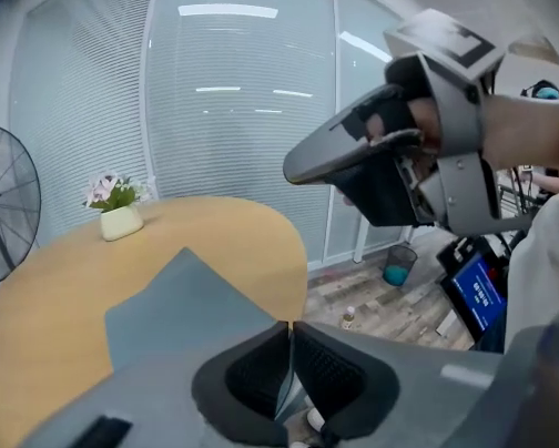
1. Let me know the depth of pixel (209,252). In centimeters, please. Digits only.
30.0
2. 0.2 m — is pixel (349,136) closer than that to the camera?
yes
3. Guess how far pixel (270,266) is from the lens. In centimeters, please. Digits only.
25.9
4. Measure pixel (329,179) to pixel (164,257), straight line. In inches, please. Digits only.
12.4
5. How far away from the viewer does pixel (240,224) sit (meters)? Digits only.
0.420
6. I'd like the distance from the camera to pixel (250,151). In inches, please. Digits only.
35.7
